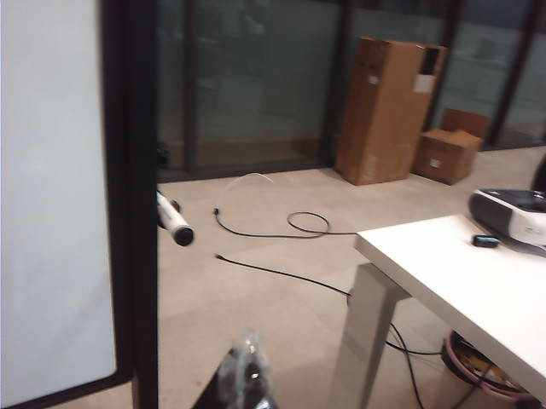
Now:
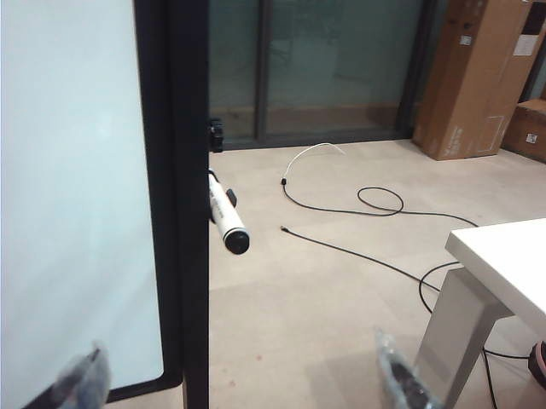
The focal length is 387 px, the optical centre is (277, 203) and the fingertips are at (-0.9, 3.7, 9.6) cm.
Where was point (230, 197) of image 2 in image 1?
[175, 206]
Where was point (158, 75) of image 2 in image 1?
[118, 107]
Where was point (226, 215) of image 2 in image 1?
[173, 217]
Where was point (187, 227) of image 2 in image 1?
[139, 231]
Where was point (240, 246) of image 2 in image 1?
[186, 239]
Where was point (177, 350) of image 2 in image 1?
[129, 346]
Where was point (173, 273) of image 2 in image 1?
[126, 273]
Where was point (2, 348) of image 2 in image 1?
out of view
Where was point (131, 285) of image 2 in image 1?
[85, 292]
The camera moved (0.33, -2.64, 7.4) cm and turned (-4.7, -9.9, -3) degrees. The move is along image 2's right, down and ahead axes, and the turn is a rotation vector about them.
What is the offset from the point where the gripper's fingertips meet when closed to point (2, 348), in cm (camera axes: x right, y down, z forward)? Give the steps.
Same point in image 1: out of view, so can't triangulate
Estimated depth ≈ 27.0 cm
Right of the camera = (x - centre x) × depth / focal length = (2 - 277) × 27.0 / 387 = -19.2 cm
Down from the camera = (y - centre y) × depth / focal length = (348 - 203) × 27.0 / 387 = 10.1 cm
Offset = (right, down, depth) - fingertips = (-19.2, 10.1, 27.0) - (-0.9, 3.7, 9.6) = (-18.3, 6.4, 17.4) cm
Between the fingers? no
